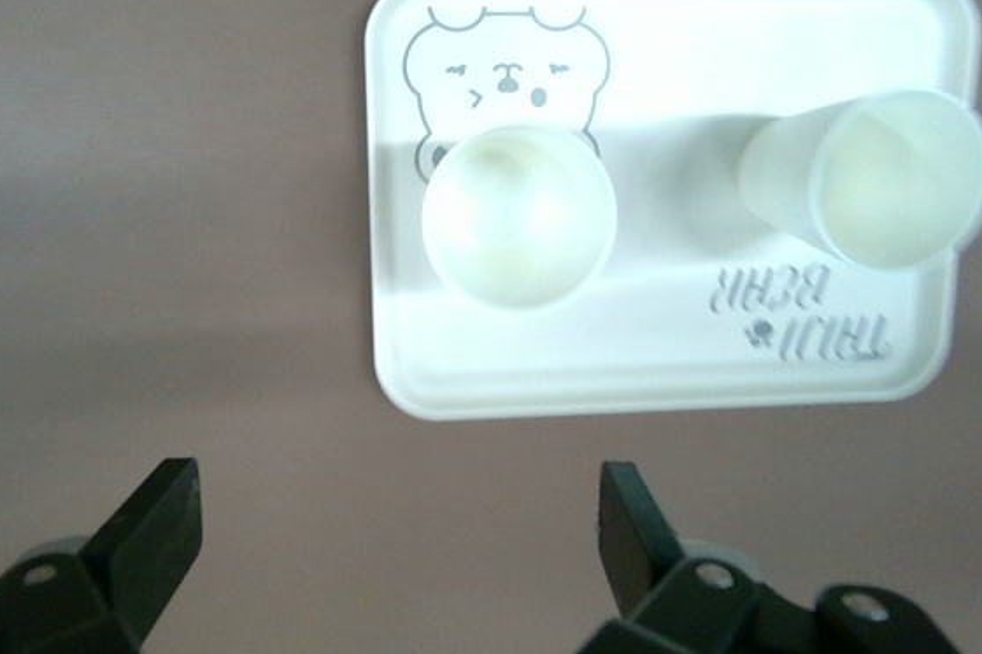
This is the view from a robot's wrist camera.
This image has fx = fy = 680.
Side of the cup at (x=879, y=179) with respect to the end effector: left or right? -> Right.
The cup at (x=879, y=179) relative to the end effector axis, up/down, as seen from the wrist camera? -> 7.7 centimetres up.
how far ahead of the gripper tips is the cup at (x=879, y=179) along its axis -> 15.9 centimetres.
